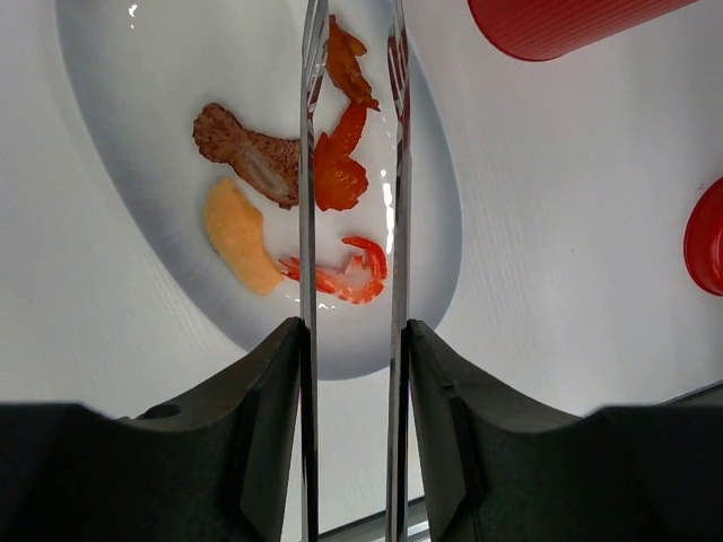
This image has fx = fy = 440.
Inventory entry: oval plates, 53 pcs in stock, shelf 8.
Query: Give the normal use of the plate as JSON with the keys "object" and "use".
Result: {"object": "plate", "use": "holding and serving food"}
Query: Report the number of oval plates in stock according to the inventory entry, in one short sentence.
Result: There are 53 pcs of oval plates in stock.
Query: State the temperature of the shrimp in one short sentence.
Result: I can't tell the shrimp's temperature from a photo.
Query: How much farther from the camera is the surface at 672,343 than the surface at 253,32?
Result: Roughly 4.6 in
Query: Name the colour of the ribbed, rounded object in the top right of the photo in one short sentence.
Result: The ribbed object is red.
